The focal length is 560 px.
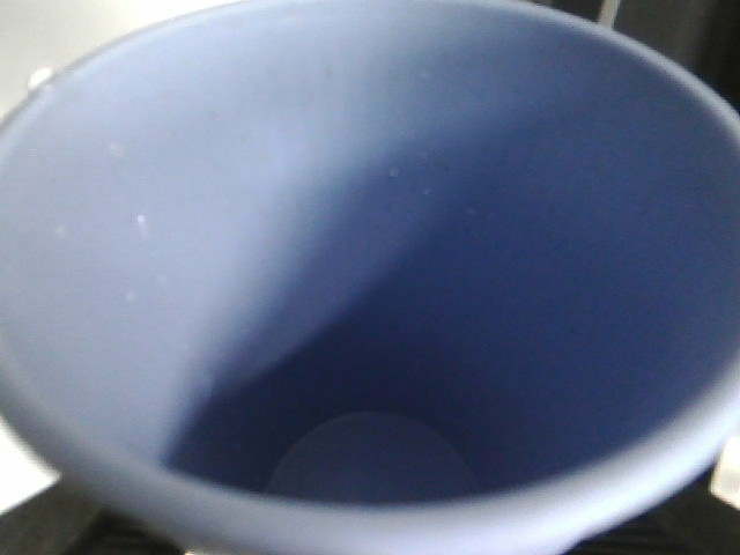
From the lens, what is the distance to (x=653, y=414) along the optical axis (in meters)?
0.077

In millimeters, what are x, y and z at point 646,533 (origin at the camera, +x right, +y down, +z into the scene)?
(33, 33, 70)

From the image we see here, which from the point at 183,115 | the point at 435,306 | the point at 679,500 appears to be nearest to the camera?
the point at 679,500

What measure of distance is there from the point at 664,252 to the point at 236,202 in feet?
0.241

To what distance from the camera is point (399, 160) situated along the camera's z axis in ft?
0.371

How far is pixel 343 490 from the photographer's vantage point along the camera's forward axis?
5.80 inches

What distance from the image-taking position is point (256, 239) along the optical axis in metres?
0.113

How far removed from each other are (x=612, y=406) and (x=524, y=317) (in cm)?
2.8

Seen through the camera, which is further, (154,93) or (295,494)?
(295,494)

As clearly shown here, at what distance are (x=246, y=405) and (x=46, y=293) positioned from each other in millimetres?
61

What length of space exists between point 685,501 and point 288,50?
9.0cm

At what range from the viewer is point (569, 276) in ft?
0.338

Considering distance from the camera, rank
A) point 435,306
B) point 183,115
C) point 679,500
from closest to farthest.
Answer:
point 679,500
point 183,115
point 435,306

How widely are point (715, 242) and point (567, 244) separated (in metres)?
0.029

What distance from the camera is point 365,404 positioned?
0.156 metres

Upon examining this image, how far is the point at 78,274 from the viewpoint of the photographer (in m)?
0.082

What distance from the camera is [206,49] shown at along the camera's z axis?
9.2cm

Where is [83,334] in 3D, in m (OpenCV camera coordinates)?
(-0.041, 0.010, 0.081)

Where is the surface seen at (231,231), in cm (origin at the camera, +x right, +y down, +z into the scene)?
(-2.8, -0.7, 10.9)

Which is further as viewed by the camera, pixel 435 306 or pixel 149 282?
pixel 435 306

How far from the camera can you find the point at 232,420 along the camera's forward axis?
0.124 meters

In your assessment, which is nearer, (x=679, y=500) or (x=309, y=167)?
(x=679, y=500)
